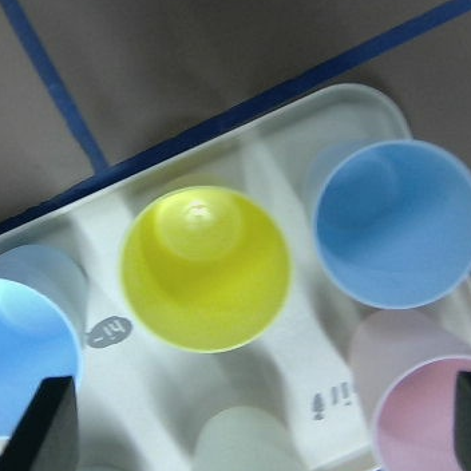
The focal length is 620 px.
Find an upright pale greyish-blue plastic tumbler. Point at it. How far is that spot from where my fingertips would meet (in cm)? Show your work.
Where the fingertips would meet: pixel (261, 387), depth ≈ 16.0 cm
Upright pale greyish-blue plastic tumbler: pixel (400, 222), depth ≈ 31.9 cm
Ahead = object depth - fingertip depth = 31.9 - 16.0 = 15.9 cm
Right of the fingertips ≈ 8.3 cm
Down from the fingertips ≈ -2.8 cm
Distance = √(ahead² + right² + down²) = √(15.9² + 8.3² + (-2.8)²) = 18.2 cm
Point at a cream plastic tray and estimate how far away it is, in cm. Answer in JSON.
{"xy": [371, 115], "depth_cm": 34.1}
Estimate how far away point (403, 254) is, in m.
0.301
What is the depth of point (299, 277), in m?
0.349
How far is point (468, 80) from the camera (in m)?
0.346
